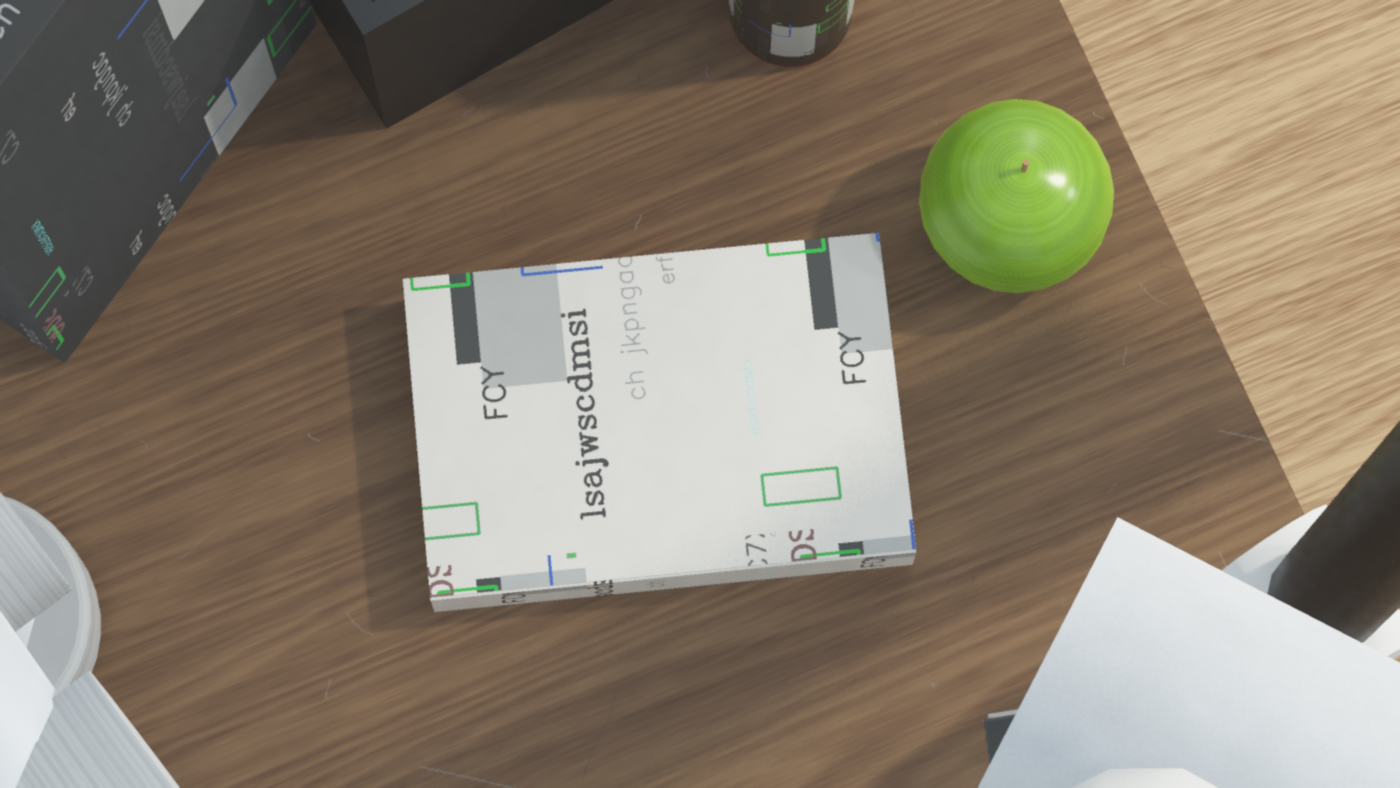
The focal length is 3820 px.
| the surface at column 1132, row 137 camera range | 2.61 metres |
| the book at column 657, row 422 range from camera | 1.57 metres |
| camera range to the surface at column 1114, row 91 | 2.62 metres |
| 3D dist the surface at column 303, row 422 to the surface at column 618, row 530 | 0.14 metres |
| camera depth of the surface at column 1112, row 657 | 0.89 metres |
